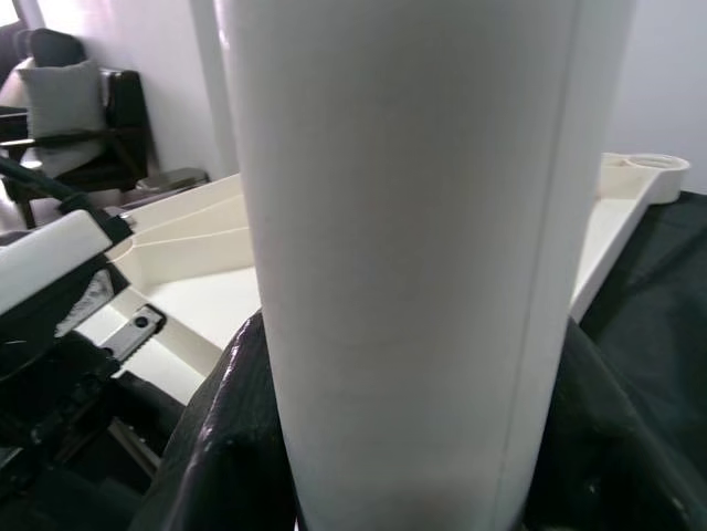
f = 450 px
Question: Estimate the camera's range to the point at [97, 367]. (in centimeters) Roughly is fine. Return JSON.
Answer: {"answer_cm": 15}

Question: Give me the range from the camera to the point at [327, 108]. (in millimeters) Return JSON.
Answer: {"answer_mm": 50}

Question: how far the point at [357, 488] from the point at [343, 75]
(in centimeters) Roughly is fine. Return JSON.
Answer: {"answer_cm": 5}

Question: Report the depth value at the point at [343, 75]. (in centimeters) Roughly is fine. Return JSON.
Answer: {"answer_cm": 5}

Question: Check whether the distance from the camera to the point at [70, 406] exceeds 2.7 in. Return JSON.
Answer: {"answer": true}

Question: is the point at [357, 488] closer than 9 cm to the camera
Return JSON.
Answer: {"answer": true}

